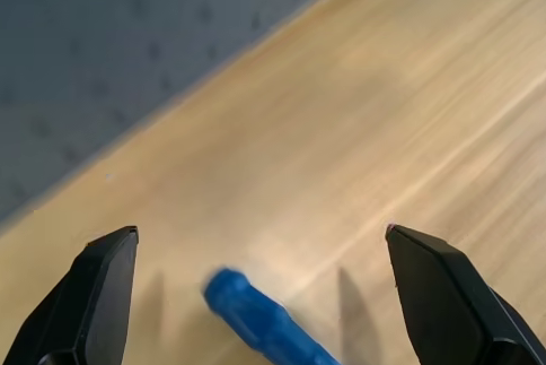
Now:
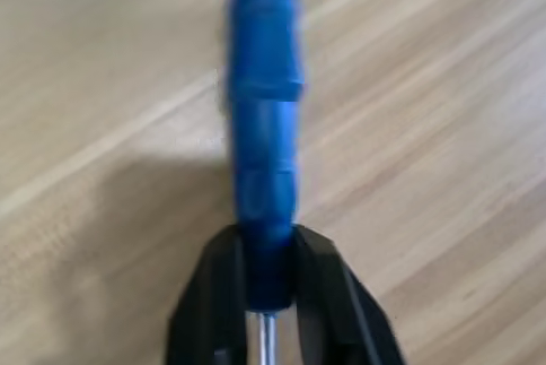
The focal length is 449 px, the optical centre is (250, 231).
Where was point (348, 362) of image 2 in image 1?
on the gripper
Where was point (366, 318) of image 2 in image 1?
on the gripper
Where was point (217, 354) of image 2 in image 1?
on the gripper
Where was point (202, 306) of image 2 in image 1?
on the gripper
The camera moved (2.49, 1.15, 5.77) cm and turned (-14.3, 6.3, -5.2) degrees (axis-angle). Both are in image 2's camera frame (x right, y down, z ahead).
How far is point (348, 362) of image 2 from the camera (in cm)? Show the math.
Match in image 1: it moves with the camera, so can't triangulate
Depth by eye: about 8.7 cm
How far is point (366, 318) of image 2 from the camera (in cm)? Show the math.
Match in image 1: it moves with the camera, so can't triangulate
Depth by eye: about 9.2 cm
